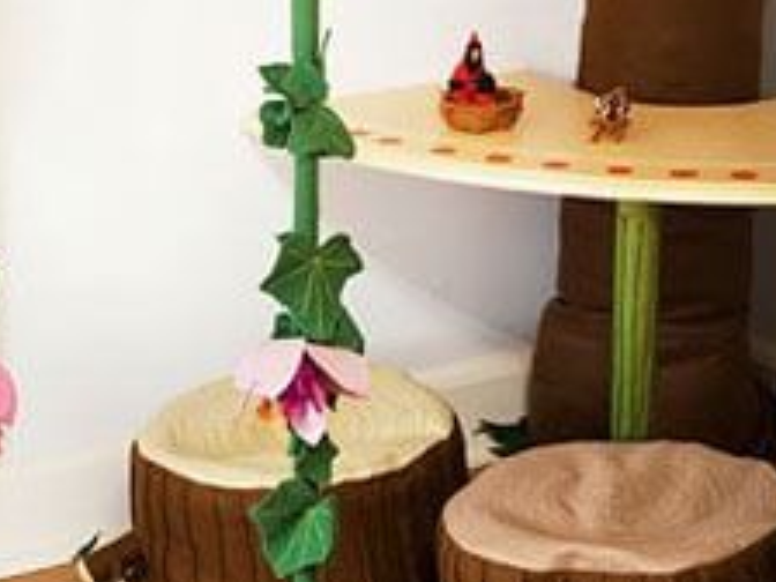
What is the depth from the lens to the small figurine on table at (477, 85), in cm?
388.1
